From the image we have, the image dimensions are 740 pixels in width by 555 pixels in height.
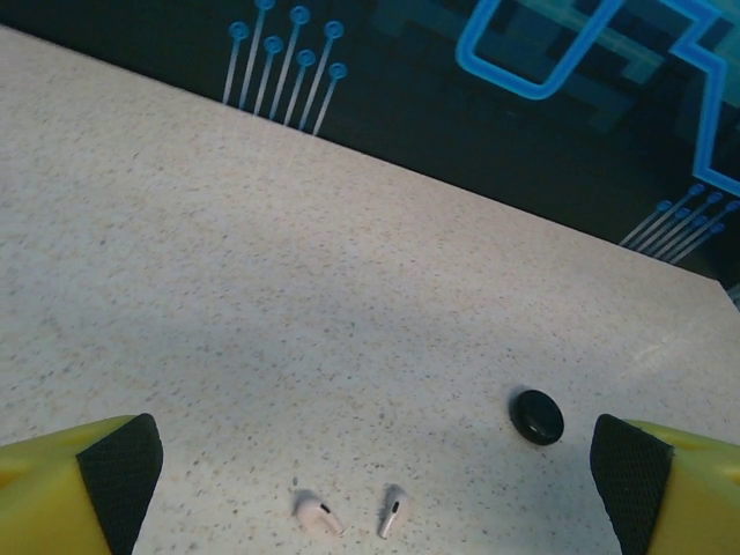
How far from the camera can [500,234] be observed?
0.587 meters

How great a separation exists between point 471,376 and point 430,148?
0.305m

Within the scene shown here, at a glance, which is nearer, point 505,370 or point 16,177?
point 16,177

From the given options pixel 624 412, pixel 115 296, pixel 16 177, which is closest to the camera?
pixel 115 296

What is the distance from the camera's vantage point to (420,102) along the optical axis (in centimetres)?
53.2

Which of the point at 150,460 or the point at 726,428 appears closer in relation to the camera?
the point at 150,460

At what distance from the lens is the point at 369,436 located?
338 mm

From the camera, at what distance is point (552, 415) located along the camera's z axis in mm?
396

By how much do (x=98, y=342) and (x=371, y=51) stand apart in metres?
0.393

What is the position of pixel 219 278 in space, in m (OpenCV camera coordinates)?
(-0.125, 0.001, 0.373)

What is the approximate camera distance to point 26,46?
45.6cm

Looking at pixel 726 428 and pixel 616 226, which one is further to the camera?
pixel 616 226

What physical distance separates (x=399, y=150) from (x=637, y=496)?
541mm

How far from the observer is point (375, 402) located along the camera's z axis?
357mm

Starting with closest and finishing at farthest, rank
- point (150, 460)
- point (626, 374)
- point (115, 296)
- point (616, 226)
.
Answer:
point (150, 460) → point (115, 296) → point (626, 374) → point (616, 226)

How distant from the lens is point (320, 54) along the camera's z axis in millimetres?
492

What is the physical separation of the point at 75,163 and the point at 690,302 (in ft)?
2.668

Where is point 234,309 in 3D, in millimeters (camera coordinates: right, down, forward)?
(-109, 26, 360)

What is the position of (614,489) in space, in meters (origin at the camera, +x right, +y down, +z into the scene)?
(0.047, 0.041, 0.086)

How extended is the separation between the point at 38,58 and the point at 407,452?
522mm

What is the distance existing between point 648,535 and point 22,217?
415 millimetres

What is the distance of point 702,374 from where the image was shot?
1.866 feet

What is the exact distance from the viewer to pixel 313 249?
437 mm
